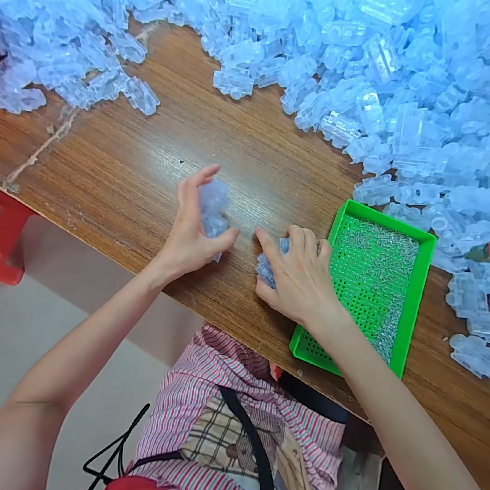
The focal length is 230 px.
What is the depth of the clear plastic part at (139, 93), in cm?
40.1
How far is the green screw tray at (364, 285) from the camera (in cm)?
34.9
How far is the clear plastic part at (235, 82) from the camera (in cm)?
40.7
